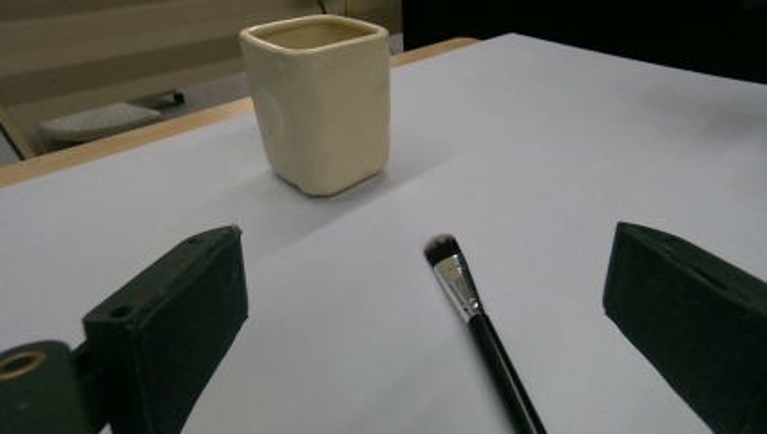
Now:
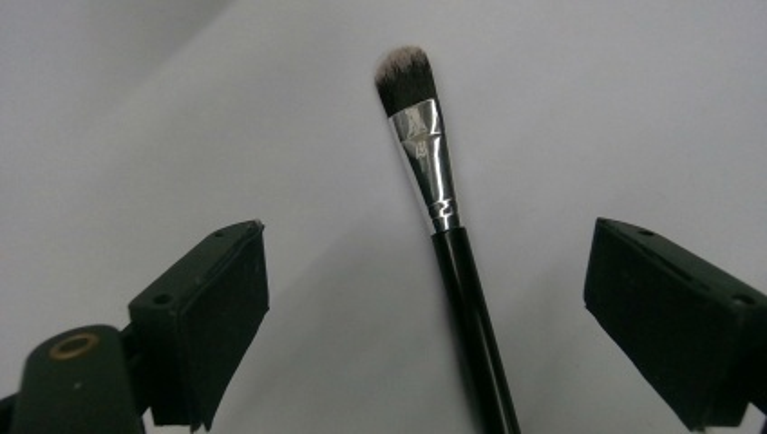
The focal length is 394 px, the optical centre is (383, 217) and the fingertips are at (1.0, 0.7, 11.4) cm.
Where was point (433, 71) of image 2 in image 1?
[459, 243]
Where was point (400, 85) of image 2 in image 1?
[439, 250]
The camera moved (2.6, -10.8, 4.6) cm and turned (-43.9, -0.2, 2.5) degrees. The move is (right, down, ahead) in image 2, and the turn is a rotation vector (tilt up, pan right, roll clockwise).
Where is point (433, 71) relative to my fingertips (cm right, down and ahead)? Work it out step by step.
In image 1: (459, 243)
Lens distortion: small
Without the rotation = (459, 243) rotated by (43.9, 0.2, -2.5) degrees = (477, -120)
Parallax in y = -120 - 71 = -191 px
Pixels from centre = -120 - 217 = -337 px
Depth = (focal length · move down - pixels from centre · move ahead) / parallax = (394 · (-10.8) - (-337) · 4.6) / (-191) = (-4255.2 - (-1550.2)) / (-191) = -2705 / (-191) = 14.2 cm
Right of the camera = (x - centre x) · depth / focal length = (433 - 383) · 14.2 / 394 = 1.8 cm
Down from the camera = (y - centre y) · depth / focal length = (71 - 217) · 14.2 / 394 = -5.3 cm
Offset = (right, down, depth) - fingertips = (1.8, -5.3, 14.2) - (1.0, 0.7, 11.4) = (0.8, -6.0, 2.8) cm
Between the fingers? no
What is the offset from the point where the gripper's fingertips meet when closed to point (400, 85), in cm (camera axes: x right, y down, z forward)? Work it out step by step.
In image 1: (439, 250)
Lens distortion: small
Without the rotation = (439, 250) rotated by (43.9, 0.2, -2.5) degrees = (450, -107)
Parallax in y = -107 - 85 = -192 px
Pixels from centre = -107 - 217 = -324 px
Depth = (focal length · move down - pixels from centre · move ahead) / parallax = (394 · (-10.8) - (-324) · 4.6) / (-192) = (-4255.2 - (-1490.4)) / (-192) = -2764.8 / (-192) = 14.4 cm
Right of the camera = (x - centre x) · depth / focal length = (400 - 383) · 14.4 / 394 = 0.6 cm
Down from the camera = (y - centre y) · depth / focal length = (85 - 217) · 14.4 / 394 = -4.8 cm
Offset = (right, down, depth) - fingertips = (0.6, -4.8, 14.4) - (1.0, 0.7, 11.4) = (-0.4, -5.5, 3.0) cm
Between the fingers? no
